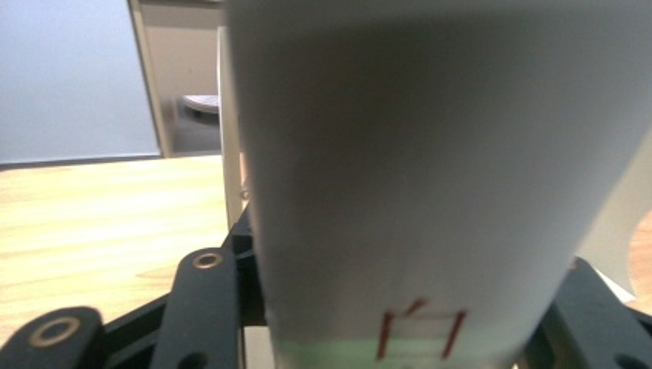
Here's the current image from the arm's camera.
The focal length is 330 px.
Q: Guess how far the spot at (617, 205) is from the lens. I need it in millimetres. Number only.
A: 276
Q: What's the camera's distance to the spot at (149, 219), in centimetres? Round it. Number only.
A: 31
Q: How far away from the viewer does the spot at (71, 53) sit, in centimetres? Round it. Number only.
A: 111
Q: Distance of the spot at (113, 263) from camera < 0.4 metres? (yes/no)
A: yes
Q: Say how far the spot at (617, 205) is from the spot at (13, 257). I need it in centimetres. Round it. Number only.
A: 49
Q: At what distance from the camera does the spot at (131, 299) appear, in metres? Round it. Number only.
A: 0.23
